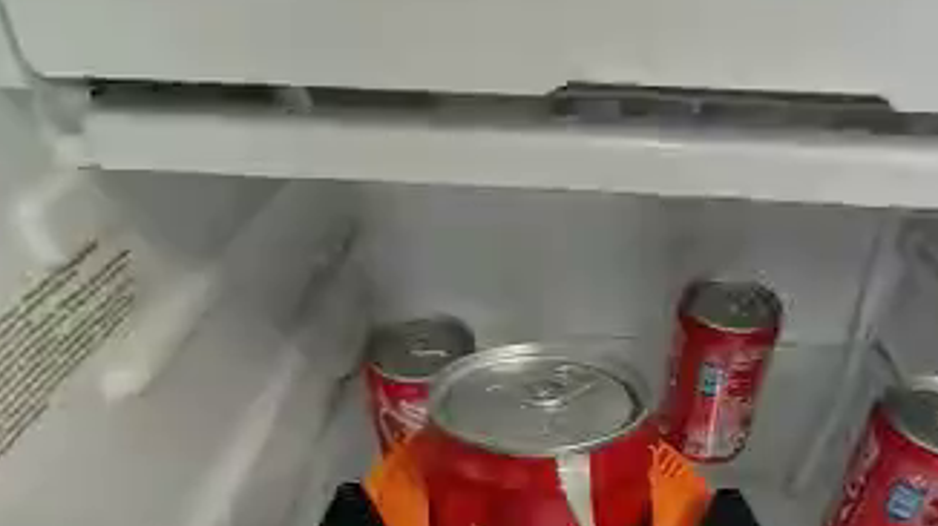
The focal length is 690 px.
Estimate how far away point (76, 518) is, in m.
0.206
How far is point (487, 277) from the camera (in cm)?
51.6
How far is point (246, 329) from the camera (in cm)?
31.2
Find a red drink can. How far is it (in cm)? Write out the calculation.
Pixel: (410, 352)
Edge pixels: (372, 418), (438, 317)
Size in the image = √((438 − 372)² + (418 − 317)²) = 121 px
Physical size ≈ 6.2 cm
Distance = focal length × physical size ÷ size in the image = 690 × 6.2 ÷ 121 = 35.4 cm
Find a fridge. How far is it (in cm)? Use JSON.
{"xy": [18, 274], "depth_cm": 17.8}
